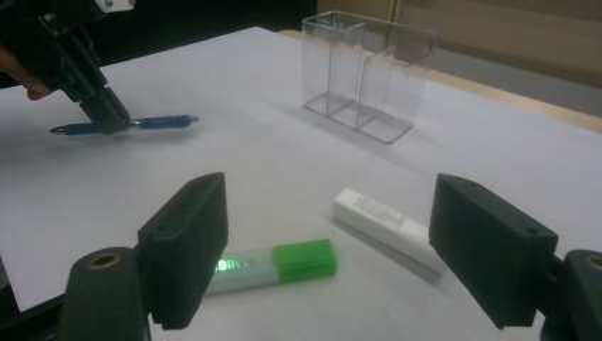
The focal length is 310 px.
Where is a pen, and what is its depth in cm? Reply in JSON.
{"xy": [152, 122], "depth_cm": 32.7}
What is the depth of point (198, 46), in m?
0.56
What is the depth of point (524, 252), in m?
0.07
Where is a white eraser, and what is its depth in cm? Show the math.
Position in the image: (386, 216)
Edge pixels: (384, 242), (400, 214)
Apparent size = √((400 - 384)² + (242 - 214)²) = 32 px
True size ≈ 2.3 cm
Distance from the camera = focal length · true size / apparent size = 310 · 2.3 / 32 = 22.3 cm
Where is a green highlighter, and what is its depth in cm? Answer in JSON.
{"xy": [274, 262], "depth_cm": 19.9}
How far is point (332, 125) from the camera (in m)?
0.36
